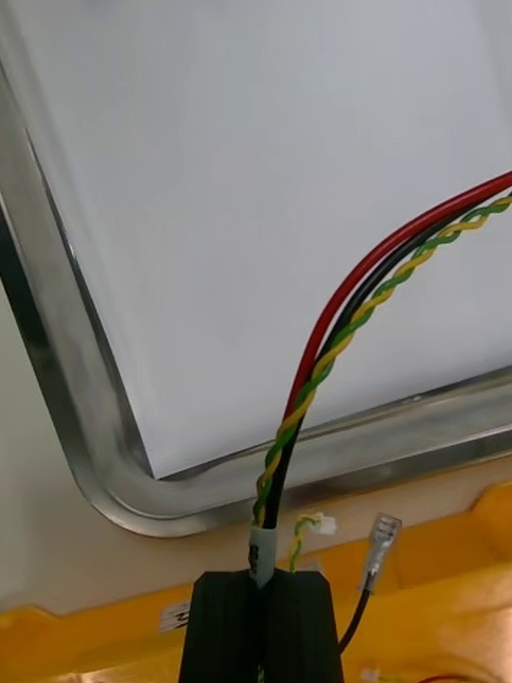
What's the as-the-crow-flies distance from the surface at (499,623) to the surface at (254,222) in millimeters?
~215 mm.

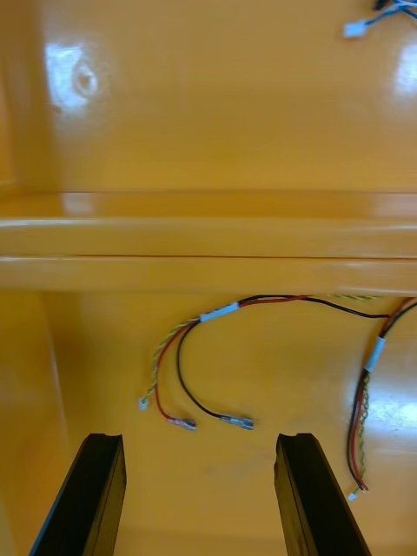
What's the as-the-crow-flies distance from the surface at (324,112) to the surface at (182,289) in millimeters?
~116 mm.

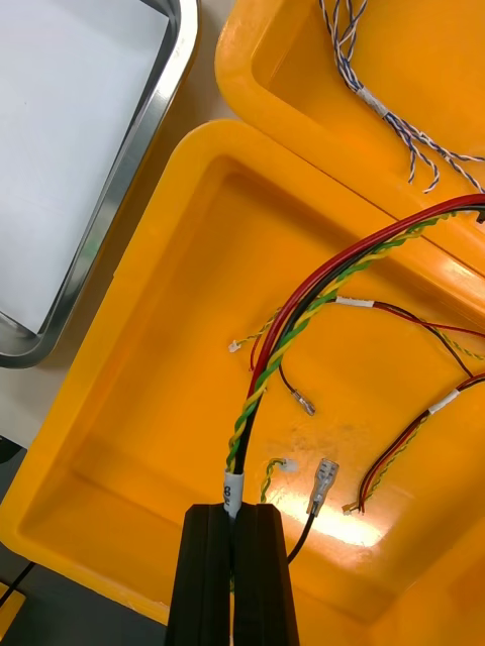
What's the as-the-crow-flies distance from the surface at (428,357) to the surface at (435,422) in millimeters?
~52 mm.

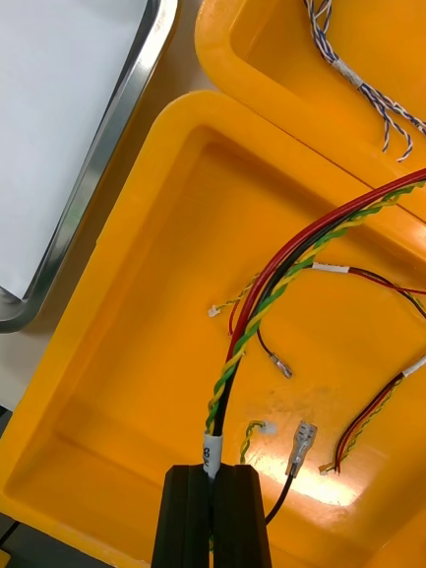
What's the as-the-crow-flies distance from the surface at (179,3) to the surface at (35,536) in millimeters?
~1503 mm.

